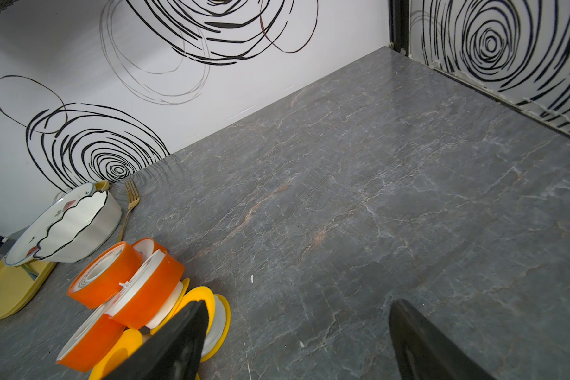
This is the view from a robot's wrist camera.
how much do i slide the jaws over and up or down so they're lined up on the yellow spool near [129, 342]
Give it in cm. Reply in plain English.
That's 17 centimetres left and 14 centimetres down.
